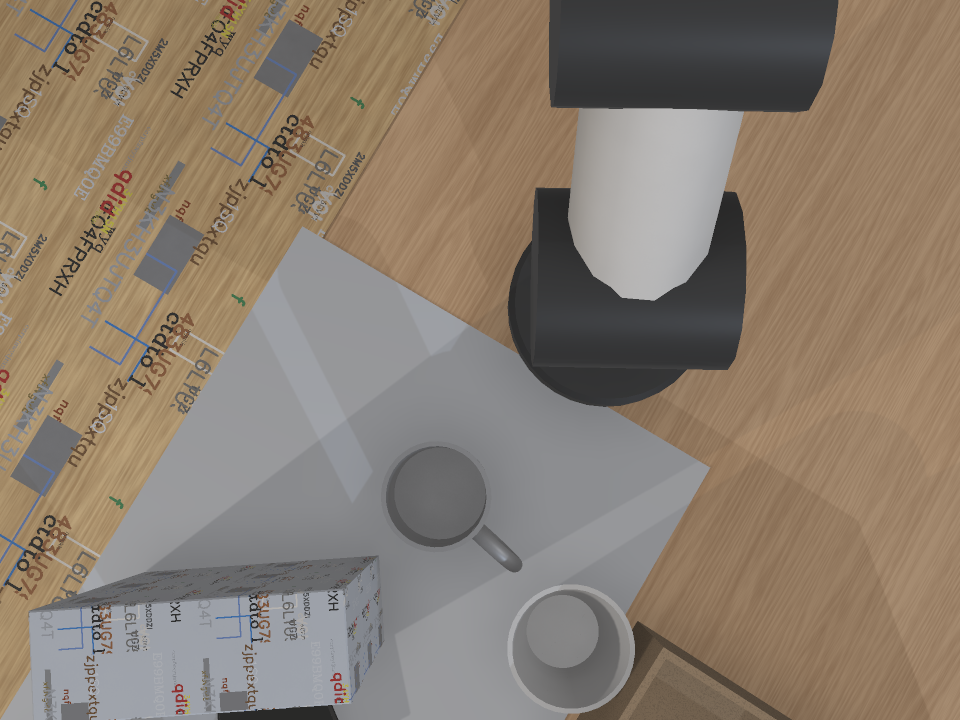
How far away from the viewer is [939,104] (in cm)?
87.8

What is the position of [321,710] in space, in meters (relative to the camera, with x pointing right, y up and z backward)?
(-0.104, -0.229, -0.837)

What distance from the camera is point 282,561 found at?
85.3 centimetres

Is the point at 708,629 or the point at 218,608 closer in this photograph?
the point at 218,608

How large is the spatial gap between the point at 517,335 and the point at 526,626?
0.192 metres

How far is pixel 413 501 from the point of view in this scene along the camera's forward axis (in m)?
0.852

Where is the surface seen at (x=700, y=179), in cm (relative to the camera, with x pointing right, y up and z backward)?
(10.3, 8.4, -59.7)

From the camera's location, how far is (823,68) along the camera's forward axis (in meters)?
0.517

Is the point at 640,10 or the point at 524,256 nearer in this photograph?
the point at 640,10

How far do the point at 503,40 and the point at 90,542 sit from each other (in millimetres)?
1034

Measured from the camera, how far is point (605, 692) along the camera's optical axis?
77.2 cm

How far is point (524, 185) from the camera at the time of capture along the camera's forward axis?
87.4 centimetres

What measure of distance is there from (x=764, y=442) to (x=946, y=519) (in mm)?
131

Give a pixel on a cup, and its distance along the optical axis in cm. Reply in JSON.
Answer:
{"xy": [571, 649], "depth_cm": 84.4}

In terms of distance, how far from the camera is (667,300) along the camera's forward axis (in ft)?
2.196

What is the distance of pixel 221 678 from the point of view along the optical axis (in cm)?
62.9

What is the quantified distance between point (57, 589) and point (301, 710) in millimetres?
918
